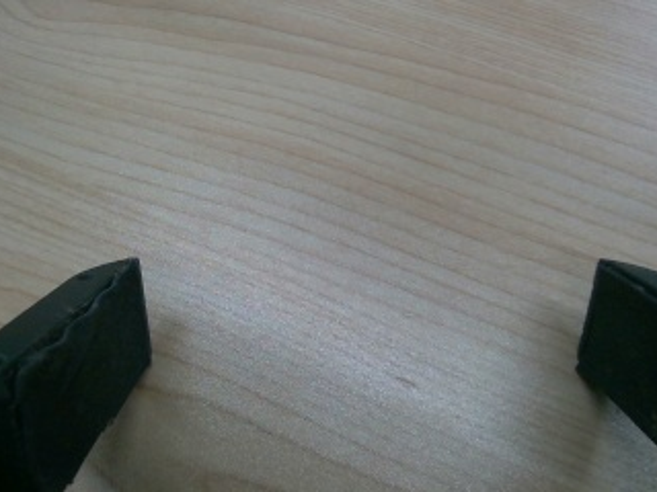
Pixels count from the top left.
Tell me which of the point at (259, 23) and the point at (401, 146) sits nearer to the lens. The point at (401, 146)
